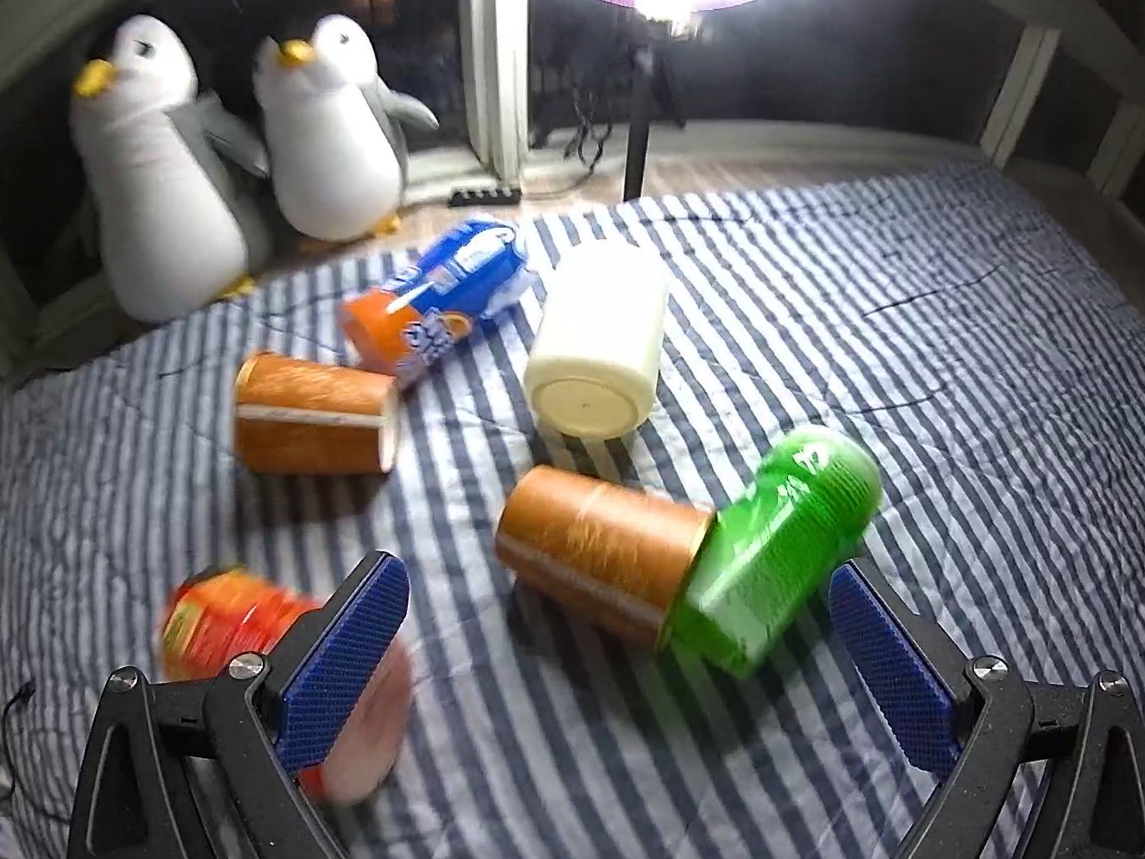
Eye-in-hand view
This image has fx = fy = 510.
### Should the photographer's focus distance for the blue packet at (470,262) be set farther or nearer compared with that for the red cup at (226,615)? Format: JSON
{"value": "farther"}

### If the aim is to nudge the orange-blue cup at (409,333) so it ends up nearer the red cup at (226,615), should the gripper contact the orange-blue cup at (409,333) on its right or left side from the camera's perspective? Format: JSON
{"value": "right"}

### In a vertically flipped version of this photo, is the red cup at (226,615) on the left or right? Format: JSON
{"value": "left"}

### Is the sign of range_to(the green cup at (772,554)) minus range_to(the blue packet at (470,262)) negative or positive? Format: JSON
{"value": "negative"}

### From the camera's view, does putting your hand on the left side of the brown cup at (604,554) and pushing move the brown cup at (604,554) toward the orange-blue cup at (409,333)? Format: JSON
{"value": "no"}

